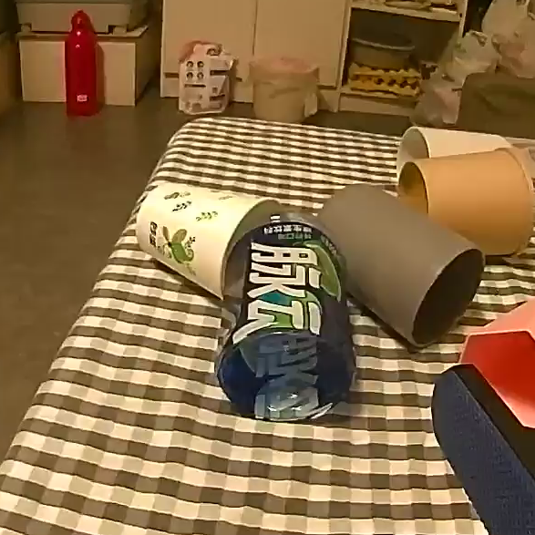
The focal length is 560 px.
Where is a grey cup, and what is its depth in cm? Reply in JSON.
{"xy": [408, 267], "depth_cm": 30.5}
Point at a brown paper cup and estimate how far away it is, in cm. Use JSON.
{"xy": [479, 197], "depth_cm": 37.3}
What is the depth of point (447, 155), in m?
0.406
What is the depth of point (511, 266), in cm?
40.3
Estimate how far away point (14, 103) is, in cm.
210.5
